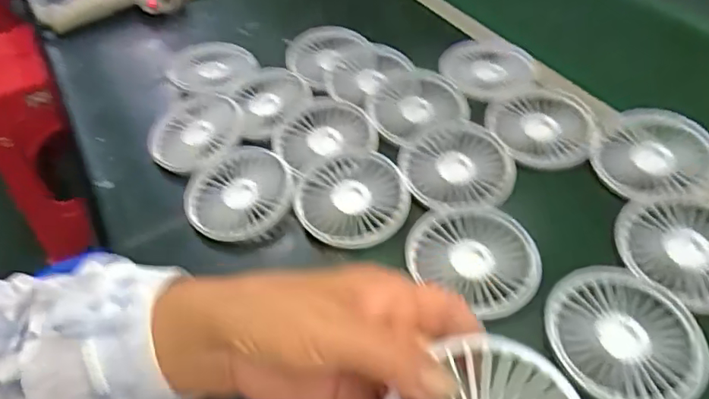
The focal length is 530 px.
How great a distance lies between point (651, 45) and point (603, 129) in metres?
0.172

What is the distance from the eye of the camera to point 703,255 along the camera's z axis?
1.151 ft

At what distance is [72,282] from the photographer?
0.288 metres

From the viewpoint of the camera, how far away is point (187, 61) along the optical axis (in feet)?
1.862

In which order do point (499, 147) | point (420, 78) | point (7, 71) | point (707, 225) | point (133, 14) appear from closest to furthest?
point (707, 225) → point (499, 147) → point (420, 78) → point (133, 14) → point (7, 71)

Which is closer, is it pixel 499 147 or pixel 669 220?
pixel 669 220

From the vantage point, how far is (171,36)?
62.5cm

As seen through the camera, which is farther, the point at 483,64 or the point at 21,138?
the point at 21,138

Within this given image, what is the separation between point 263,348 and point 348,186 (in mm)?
209

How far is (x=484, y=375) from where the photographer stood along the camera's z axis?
0.742ft

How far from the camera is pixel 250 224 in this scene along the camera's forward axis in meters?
0.409

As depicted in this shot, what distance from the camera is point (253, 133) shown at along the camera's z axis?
47.8 cm

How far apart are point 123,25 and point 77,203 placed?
60.5cm

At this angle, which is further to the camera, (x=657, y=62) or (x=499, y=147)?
(x=657, y=62)

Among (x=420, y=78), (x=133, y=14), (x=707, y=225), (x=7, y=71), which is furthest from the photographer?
(x=7, y=71)

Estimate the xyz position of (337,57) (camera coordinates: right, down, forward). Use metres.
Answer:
(-0.017, -0.145, 0.541)

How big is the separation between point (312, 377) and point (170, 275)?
10.2cm

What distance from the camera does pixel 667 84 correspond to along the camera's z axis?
1.678 ft

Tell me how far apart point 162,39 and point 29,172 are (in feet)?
2.185

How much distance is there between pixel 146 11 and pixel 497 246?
51.3 centimetres

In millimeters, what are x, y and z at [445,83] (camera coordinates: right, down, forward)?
(83, -106, 484)

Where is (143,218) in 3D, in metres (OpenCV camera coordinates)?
(-0.179, 0.016, 0.450)

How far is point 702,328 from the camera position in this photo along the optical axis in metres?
0.323
